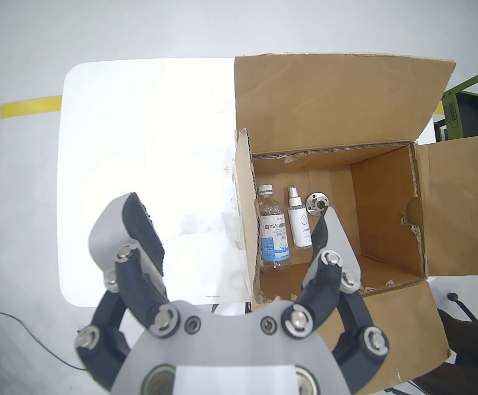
Input: How broad is the slim white spray bottle at <300, 224>?
Output: In reality, the slim white spray bottle at <300, 224> is 4.0 cm wide.
Input: What is the length of the slim white spray bottle at <300, 224> at its widest or tallest, whichever is longer?
Output: In real life, the slim white spray bottle at <300, 224> is about 14.0 cm long.
Input: Say the depth of the small round metal flange at <316, 201>.
Output: The small round metal flange at <316, 201> is at a depth of 41.1 cm.
Input: Kindly provide the distance between the slim white spray bottle at <300, 224> and the white table at <148, 130>.
Output: The real-world distance between the slim white spray bottle at <300, 224> and the white table at <148, 130> is approximately 41.2 cm.
